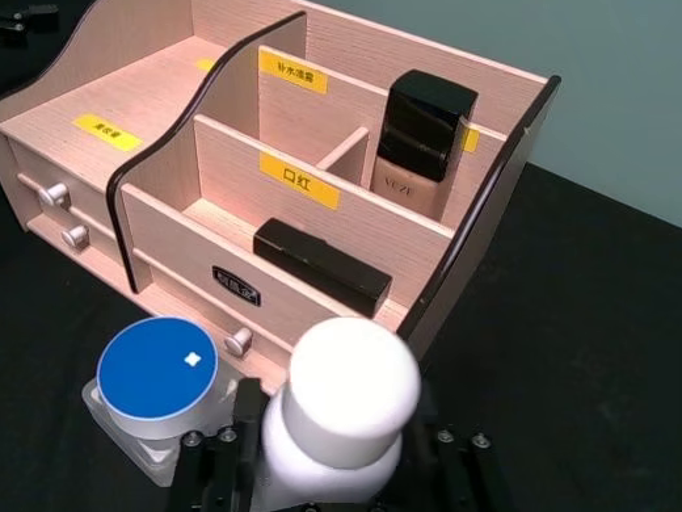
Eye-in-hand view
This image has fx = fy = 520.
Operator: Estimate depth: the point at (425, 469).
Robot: 13.8 cm
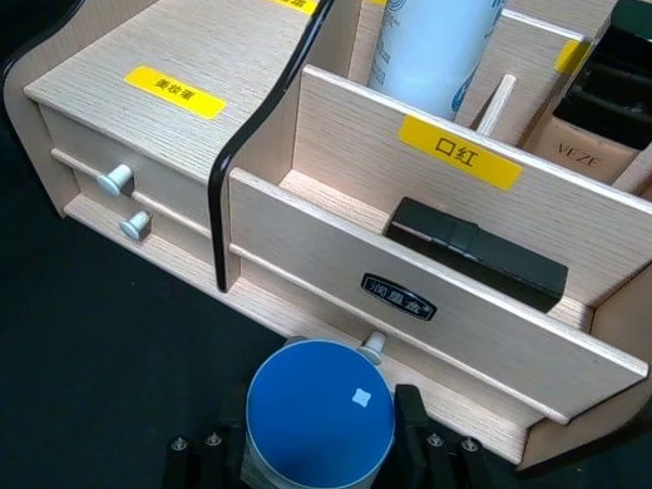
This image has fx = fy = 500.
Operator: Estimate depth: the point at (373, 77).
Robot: 22.1 cm
